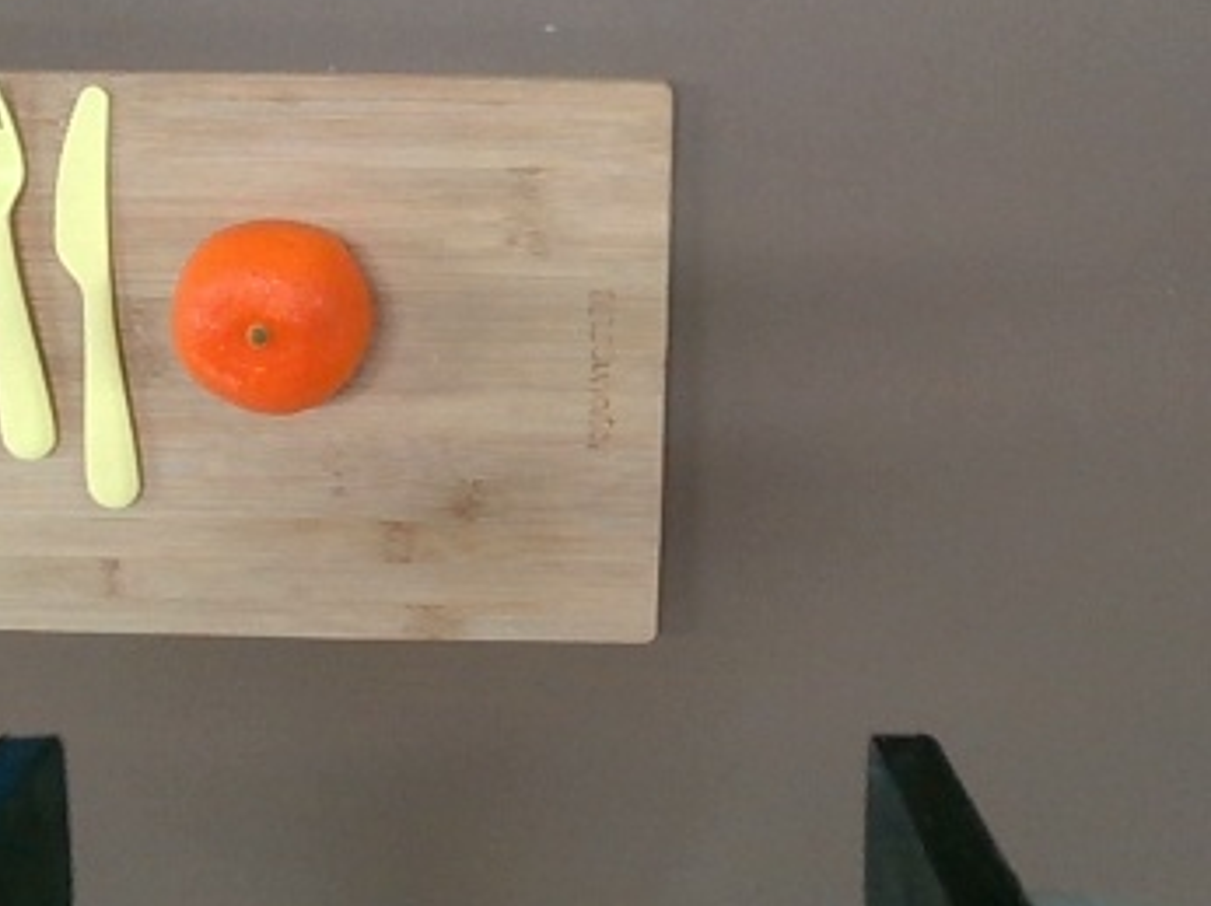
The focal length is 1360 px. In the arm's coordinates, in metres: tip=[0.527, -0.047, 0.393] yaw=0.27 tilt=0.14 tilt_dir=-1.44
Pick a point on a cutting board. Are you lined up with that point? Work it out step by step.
Cutting board: pixel (470, 498)
Spot straight below the gripper: (550, 191)
Error right in the image ≈ -0.035 m
Error up in the image ≈ -0.129 m
Image right, in the arm's axes = (cos(yaw), sin(yaw)) = (cos(0.27), sin(0.27)) = (0.964, 0.267)
Image up, in the arm's axes = (-sin(yaw), cos(yaw)) = (-0.267, 0.964)
Move = error right × image right + error up × image up = -0.035 × (0.964, 0.267) + (-0.129) × (-0.267, 0.964) = (0.001, -0.134) m
New position = tip + move = (0.527, -0.047) + (0.001, -0.134) = (0.528, -0.181) m
Distance to move = √(0.001² + (-0.134)²) = 0.134 m
Lined up (within 0.02 m)? 0.134 ≥ 0.02, so no
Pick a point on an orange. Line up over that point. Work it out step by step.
Orange: pixel (271, 299)
Spot straight below the gripper: (550, 191)
Error right in the image ≈ -0.101 m
Error up in the image ≈ -0.028 m
Image right, in the arm's axes = (cos(yaw), sin(yaw)) = (cos(0.27), sin(0.27)) = (0.964, 0.267)
Image up, in the arm's axes = (-sin(yaw), cos(yaw)) = (-0.267, 0.964)
Move = error right × image right + error up × image up = -0.101 × (0.964, 0.267) + (-0.028) × (-0.267, 0.964) = (-0.090, -0.054) m
New position = tip + move = (0.527, -0.047) + (-0.090, -0.054) = (0.437, -0.101) m
Distance to move = √((-0.090)² + (-0.054)²) = 0.105 m
Lined up before moving (within 0.02 m)? 0.105 ≥ 0.02, so no
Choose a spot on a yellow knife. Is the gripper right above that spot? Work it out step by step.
Yellow knife: pixel (82, 176)
Spot straight below the gripper: (550, 191)
Error right in the image ≈ -0.187 m
Error up in the image ≈ 0.009 m
Image right, in the arm's axes = (cos(yaw), sin(yaw)) = (cos(0.27), sin(0.27)) = (0.964, 0.267)
Image up, in the arm's axes = (-sin(yaw), cos(yaw)) = (-0.267, 0.964)
Move = error right × image right + error up × image up = -0.187 × (0.964, 0.267) + 0.009 × (-0.267, 0.964) = (-0.183, -0.041) m
New position = tip + move = (0.527, -0.047) + (-0.183, -0.041) = (0.344, -0.088) m
Distance to move = √((-0.183)² + (-0.041)²) = 0.188 m
Lined up (within 0.02 m)? 0.188 ≥ 0.02, so no
